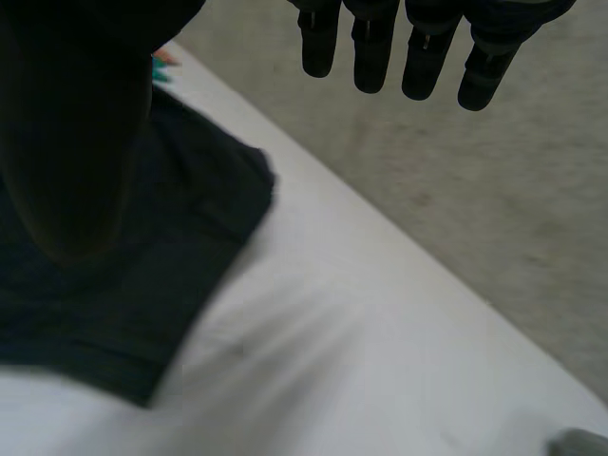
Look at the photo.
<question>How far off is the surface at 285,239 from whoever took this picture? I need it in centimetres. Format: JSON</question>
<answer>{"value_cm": 44.6}</answer>
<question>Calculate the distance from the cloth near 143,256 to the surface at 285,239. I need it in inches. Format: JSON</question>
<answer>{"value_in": 7.1}</answer>
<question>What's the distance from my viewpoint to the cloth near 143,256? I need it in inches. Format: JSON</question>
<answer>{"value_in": 11.9}</answer>
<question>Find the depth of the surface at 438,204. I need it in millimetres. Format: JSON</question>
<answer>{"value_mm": 677}</answer>
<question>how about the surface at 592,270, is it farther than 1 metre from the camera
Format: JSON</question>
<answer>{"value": false}</answer>
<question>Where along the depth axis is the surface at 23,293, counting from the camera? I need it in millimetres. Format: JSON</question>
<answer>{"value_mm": 233}</answer>
